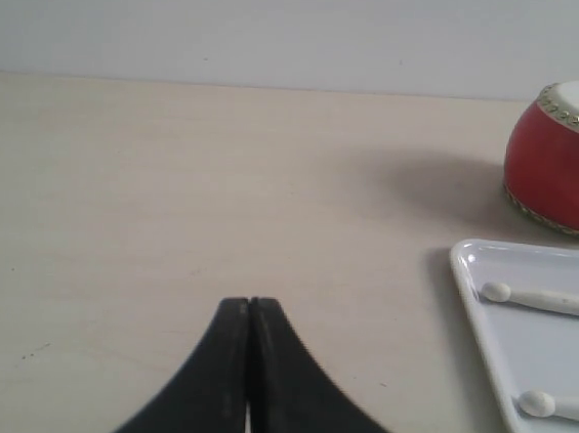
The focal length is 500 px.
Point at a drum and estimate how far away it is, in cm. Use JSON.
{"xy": [541, 164], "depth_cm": 43.4}
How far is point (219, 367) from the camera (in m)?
0.084
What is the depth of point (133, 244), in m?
0.401
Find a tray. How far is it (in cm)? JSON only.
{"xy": [530, 346], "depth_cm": 34.2}
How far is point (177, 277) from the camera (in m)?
0.374
